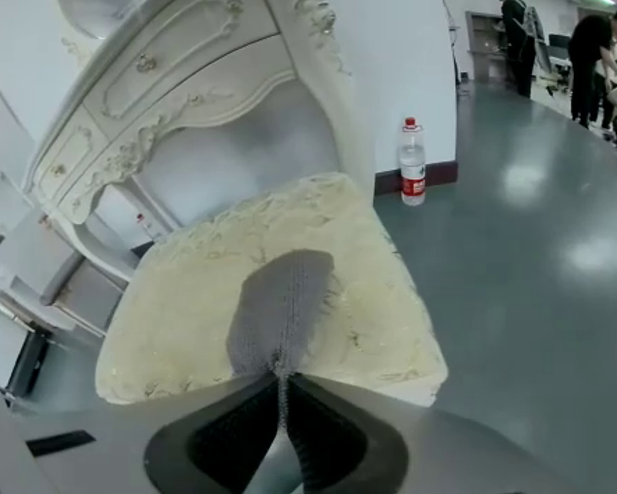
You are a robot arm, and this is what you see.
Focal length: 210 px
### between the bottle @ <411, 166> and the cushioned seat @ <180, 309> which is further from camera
The bottle

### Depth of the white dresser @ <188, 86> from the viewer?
26.3cm

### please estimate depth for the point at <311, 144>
75.9cm

